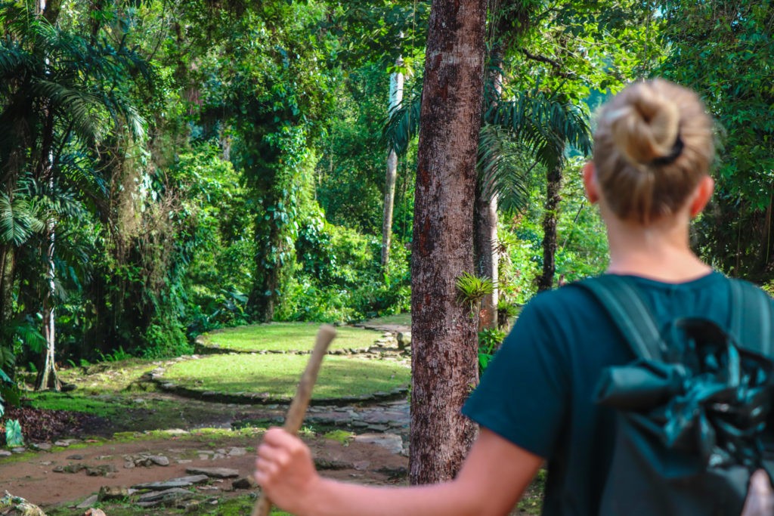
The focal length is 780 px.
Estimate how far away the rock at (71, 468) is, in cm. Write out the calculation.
Edge pixels: (52, 469), (85, 468)
Physical size ≈ 32.4 cm
Size in pixels = √((85 − 52)² + (469 − 468)²) = 33 px
Distance = focal length × physical size ÷ size in pixels = 780 × 32.4 ÷ 33 = 765.8 cm
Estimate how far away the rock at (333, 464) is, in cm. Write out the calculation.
Edge pixels: (314, 464), (352, 464)
Physical size ≈ 36.5 cm
Size in pixels = 352 − 314 = 38 px
Distance = focal length × physical size ÷ size in pixels = 780 × 36.5 ÷ 38 = 749.2 cm
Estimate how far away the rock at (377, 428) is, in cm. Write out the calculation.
Edge pixels: (367, 426), (387, 429)
Physical size ≈ 24.7 cm
Size in pixels = √((387 − 367)² + (429 − 426)²) = 20 px
Distance = focal length × physical size ÷ size in pixels = 780 × 24.7 ÷ 20 = 963.3 cm
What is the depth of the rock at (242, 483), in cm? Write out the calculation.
Edge pixels: (232, 486), (254, 481)
Physical size ≈ 20.5 cm
Size in pixels = √((254 − 232)² + (486 − 481)²) = 23 px
Distance = focal length × physical size ÷ size in pixels = 780 × 20.5 ÷ 23 = 695.2 cm
